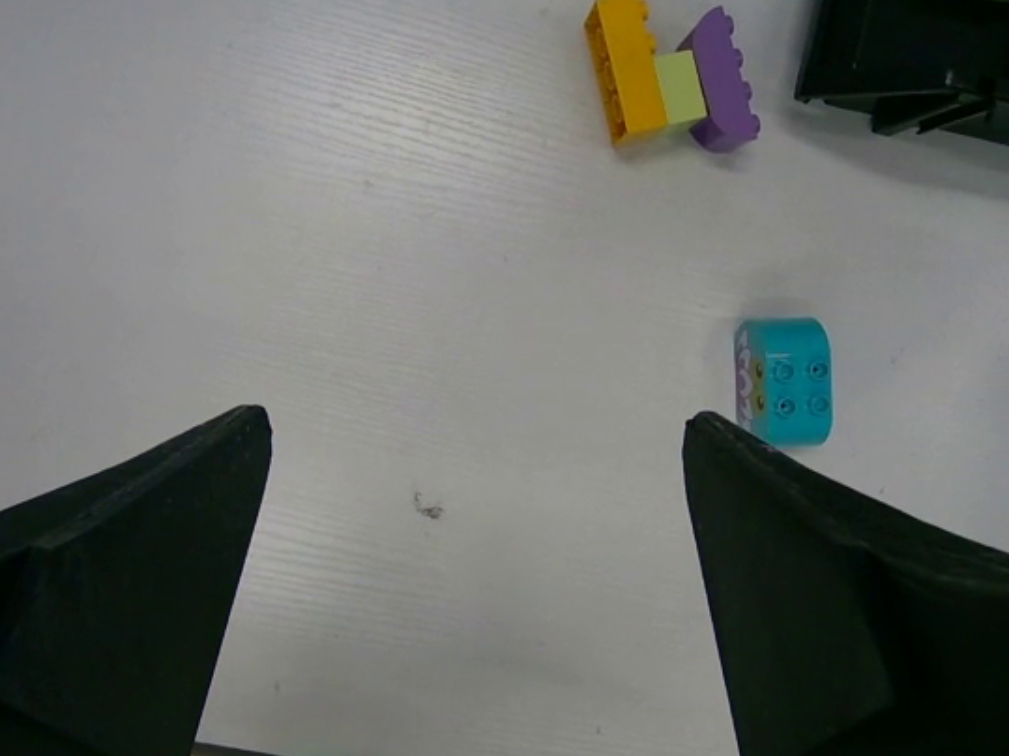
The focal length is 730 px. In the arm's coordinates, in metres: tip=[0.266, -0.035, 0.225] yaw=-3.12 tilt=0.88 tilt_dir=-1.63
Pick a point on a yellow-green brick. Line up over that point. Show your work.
Yellow-green brick: pixel (682, 94)
Spot straight below the gripper: (445, 373)
Error right in the picture ≈ 0.106 m
Error up in the picture ≈ 0.129 m
Picture right, in the arm's axes = (cos(yaw), sin(yaw)) = (cos(-3.12), sin(-3.12)) = (-1.000, -0.022)
Picture up, in the arm's axes = (-sin(yaw), cos(yaw)) = (0.022, -1.000)
Move = error right * picture right + error up * picture up = 0.106 * (-1.000, -0.022) + 0.129 * (0.022, -1.000) = (-0.103, -0.131) m
New position = tip + move = (0.266, -0.035) + (-0.103, -0.131) = (0.163, -0.166) m
Distance to move = sqrt((-0.103)^2 + (-0.131)^2) = 0.167 m
Lined up already (within 0.02 m)? 0.167 >= 0.02, so no
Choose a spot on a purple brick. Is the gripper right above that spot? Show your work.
Purple brick: pixel (732, 124)
Spot straight below the gripper: (445, 373)
Error right in the picture ≈ 0.131 m
Error up in the picture ≈ 0.116 m
Picture right, in the arm's axes = (cos(yaw), sin(yaw)) = (cos(-3.12), sin(-3.12)) = (-1.000, -0.022)
Picture up, in the arm's axes = (-sin(yaw), cos(yaw)) = (0.022, -1.000)
Move = error right * picture right + error up * picture up = 0.131 * (-1.000, -0.022) + 0.116 * (0.022, -1.000) = (-0.128, -0.119) m
New position = tip + move = (0.266, -0.035) + (-0.128, -0.119) = (0.138, -0.154) m
Distance to move = sqrt((-0.128)^2 + (-0.119)^2) = 0.175 m
Lined up (within 0.02 m)? 0.175 >= 0.02, so no
